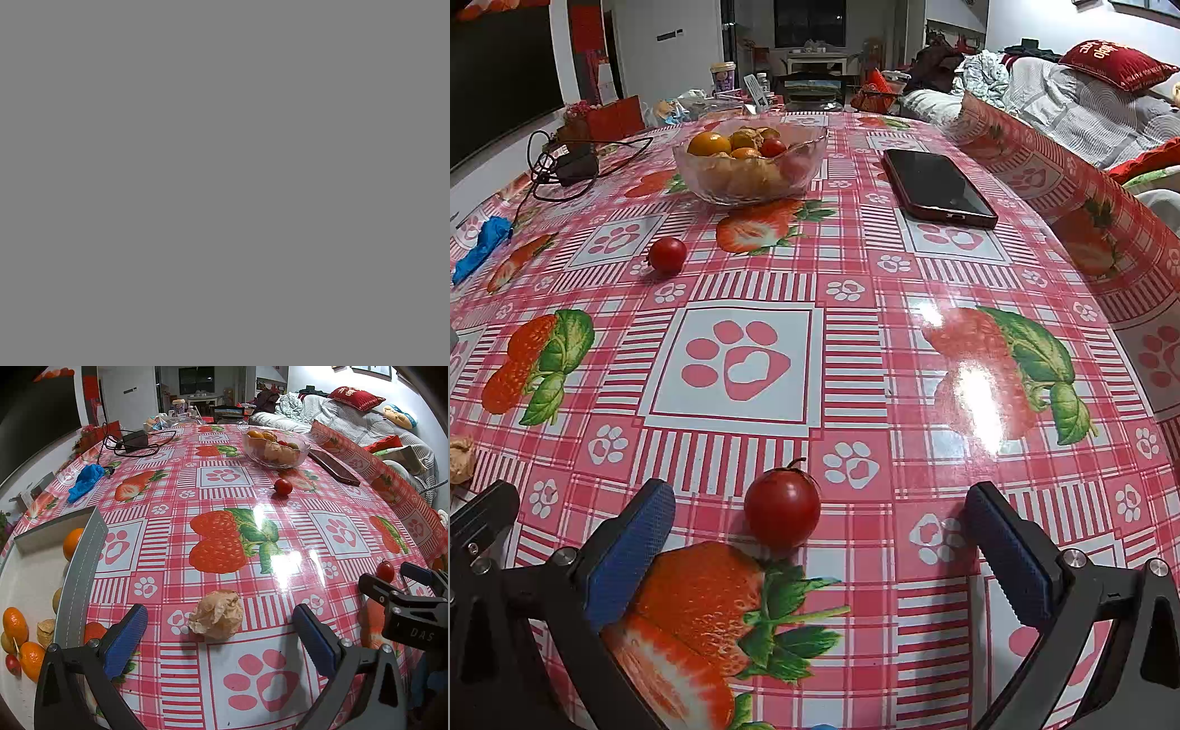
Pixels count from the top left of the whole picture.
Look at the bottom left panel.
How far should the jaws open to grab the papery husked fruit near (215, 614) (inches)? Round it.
1 inch
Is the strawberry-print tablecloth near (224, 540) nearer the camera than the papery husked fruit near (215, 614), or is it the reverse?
The papery husked fruit
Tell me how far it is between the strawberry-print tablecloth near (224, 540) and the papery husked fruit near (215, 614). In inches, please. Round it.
3 inches
